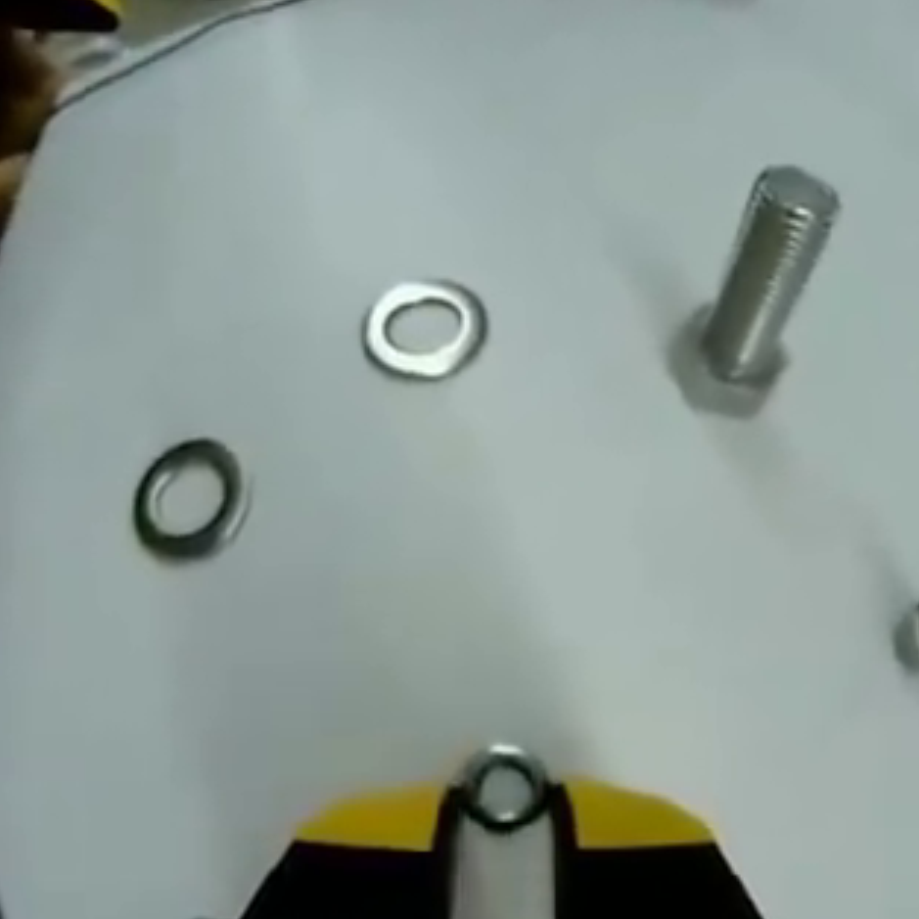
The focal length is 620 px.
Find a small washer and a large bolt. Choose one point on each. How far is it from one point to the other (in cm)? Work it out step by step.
Small washer: at (444, 359), depth ≈ 16.9 cm
Large bolt: at (726, 359), depth ≈ 14.7 cm
Difference in the image plane ≈ 7.3 cm
Depth difference = 16.9 - 14.7 = 2.2 cm
Straight-line distance = √(difference in the image plane² + depth difference²) = √(7.3² + 2.2²) = 7.6 cm
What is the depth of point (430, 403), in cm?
16.4
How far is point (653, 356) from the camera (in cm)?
16.8
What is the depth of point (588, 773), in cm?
12.5
